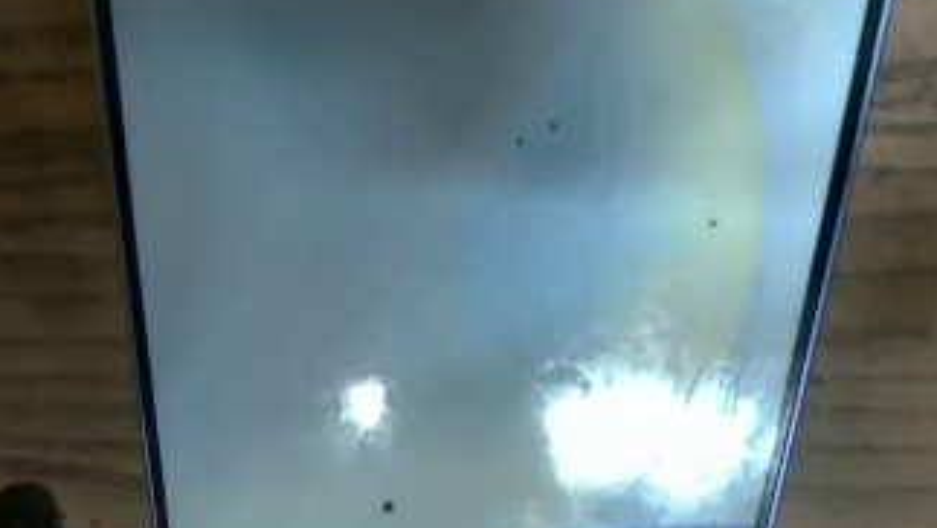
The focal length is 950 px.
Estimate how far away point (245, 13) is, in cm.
8.9
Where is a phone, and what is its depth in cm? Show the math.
Position in the image: (471, 207)
Edge pixels: (120, 205), (845, 205)
Apparent size = 845 − 120 = 725 px
Physical size ≈ 7.5 cm
Depth = focal length × physical size / apparent size = 950 × 7.5 / 725 = 9.8 cm
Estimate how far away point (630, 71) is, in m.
0.090
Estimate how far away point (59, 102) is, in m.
0.101
